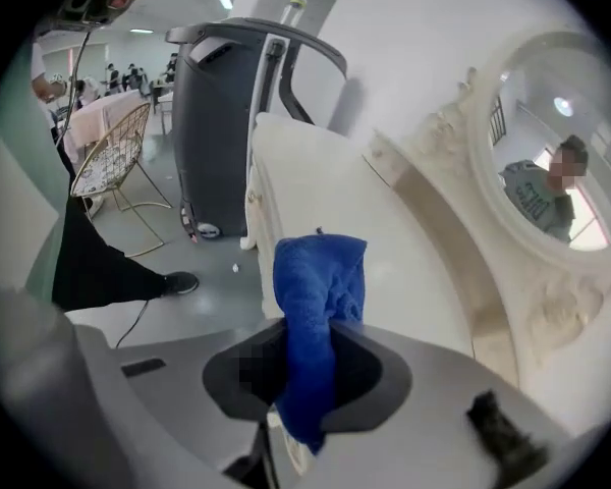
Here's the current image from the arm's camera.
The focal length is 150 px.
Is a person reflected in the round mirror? Yes, a person can be seen in the mirror.
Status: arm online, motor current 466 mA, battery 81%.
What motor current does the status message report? 466 mA
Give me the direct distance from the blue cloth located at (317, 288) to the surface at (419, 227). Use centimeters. 32.1 centimetres.
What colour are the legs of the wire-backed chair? Gold
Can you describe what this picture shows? A gripper holds a blue cloth over a white dressing table with an ornate mirror, with a dark grey suitcase-like object, a gold wire chair and people in the room beyond.
